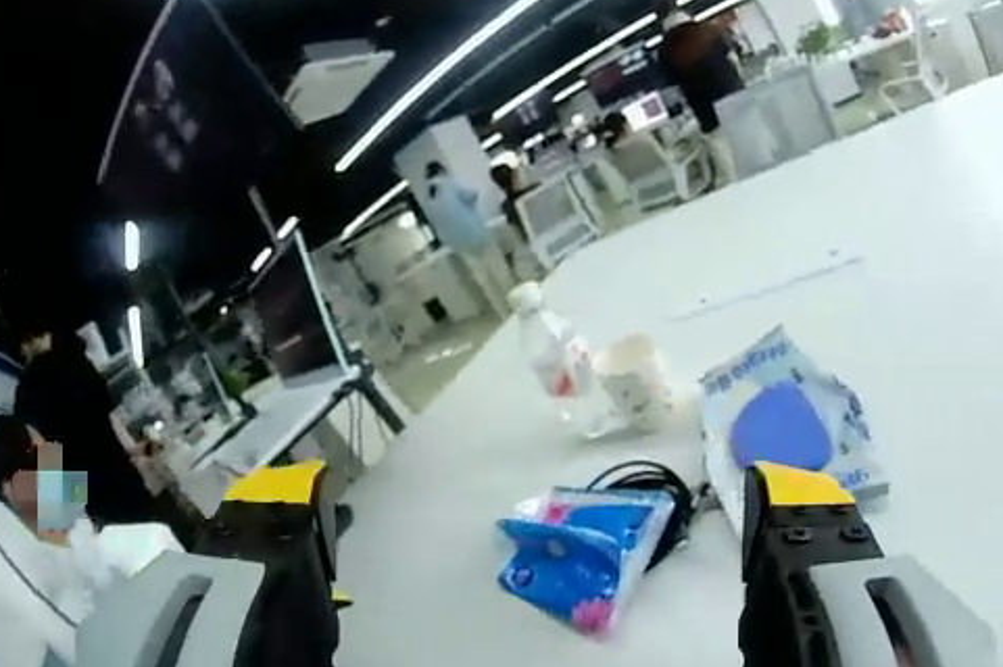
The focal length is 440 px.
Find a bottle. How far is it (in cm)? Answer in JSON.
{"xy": [557, 353], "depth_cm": 41.9}
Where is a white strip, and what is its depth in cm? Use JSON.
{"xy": [349, 159], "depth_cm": 515.7}
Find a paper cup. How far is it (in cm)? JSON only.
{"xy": [632, 374], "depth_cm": 37.7}
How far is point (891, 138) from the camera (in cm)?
66.6
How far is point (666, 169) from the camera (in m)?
2.876
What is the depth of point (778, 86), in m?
1.390
